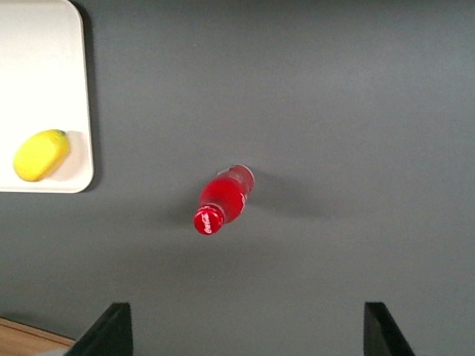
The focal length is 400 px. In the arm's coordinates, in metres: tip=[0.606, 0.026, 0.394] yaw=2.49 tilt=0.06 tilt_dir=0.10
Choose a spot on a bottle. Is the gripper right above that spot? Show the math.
Bottle: at (224, 198)
Going straight down, the gripper lands at: (275, 163)
Error right in the image ≈ -0.052 m
Error up in the image ≈ -0.019 m
Image right, in the arm's axes = (cos(yaw), sin(yaw)) = (cos(2.49), sin(2.49)) = (-0.795, 0.606)
Image up, in the arm's axes = (-sin(yaw), cos(yaw)) = (-0.606, -0.795)
Move = error right × image right + error up × image up = -0.052 × (-0.795, 0.606) + (-0.019) × (-0.606, -0.795) = (0.053, -0.016) m
Target = tip + move = (0.606, 0.026) + (0.053, -0.016) = (0.659, 0.010) m
Distance to move = √(0.053² + (-0.016)²) = 0.055 m
Lined up (within 0.02 m)? 0.055 ≥ 0.02, so no
